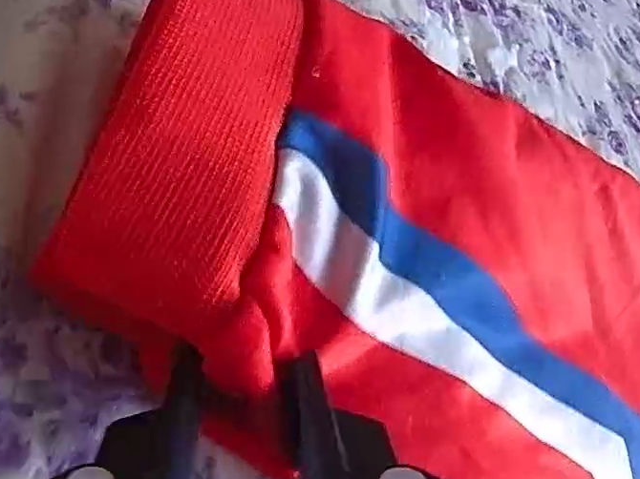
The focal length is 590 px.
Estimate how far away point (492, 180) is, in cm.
16.2
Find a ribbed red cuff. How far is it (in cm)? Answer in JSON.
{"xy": [190, 135], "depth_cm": 11.6}
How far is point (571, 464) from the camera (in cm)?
15.7
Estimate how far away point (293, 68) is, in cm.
13.3
